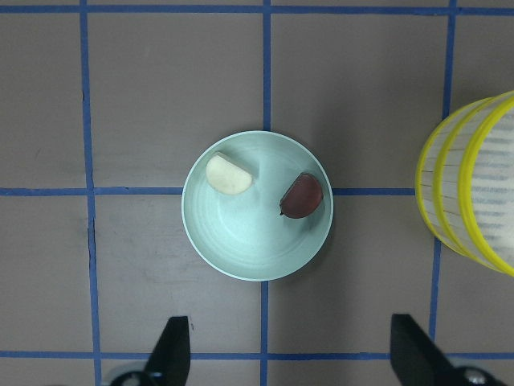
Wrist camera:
sideways move needed to align with the pale green plate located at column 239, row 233?
a: 0.040 m right b: 0.040 m left
-> b
Is the pale green plate beyond where the jaws end up after a 0.7 m advance along their pointing direction?
a: Yes b: No
-> b
